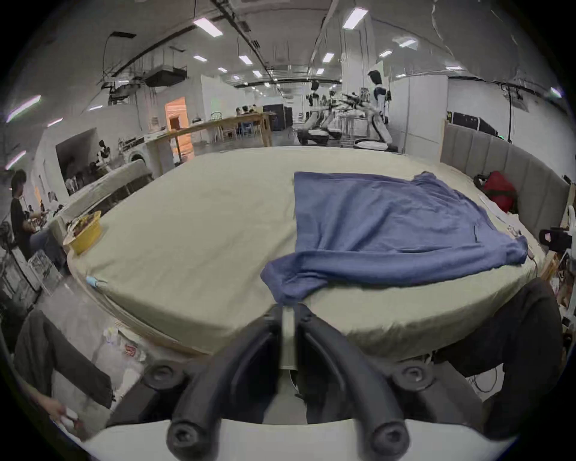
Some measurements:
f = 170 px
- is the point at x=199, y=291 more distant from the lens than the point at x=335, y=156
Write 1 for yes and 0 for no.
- 0
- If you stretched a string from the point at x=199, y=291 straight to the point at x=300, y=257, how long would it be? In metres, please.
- 0.146 m
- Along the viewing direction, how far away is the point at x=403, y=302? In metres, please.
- 0.170 m
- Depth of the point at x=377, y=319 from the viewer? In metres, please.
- 0.161 m
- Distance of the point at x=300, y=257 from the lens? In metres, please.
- 0.226 m
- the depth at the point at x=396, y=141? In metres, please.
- 2.910 m
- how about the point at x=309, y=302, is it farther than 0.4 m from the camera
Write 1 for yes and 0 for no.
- 0
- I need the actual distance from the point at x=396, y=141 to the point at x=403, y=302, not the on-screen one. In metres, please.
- 4.092 m
